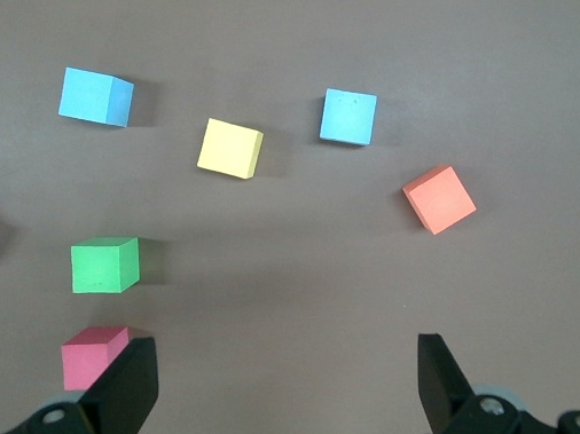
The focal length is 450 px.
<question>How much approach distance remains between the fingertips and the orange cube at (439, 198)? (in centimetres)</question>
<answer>About 37.3 cm along the axis.</answer>
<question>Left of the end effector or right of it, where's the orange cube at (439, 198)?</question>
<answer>I'd say right.</answer>
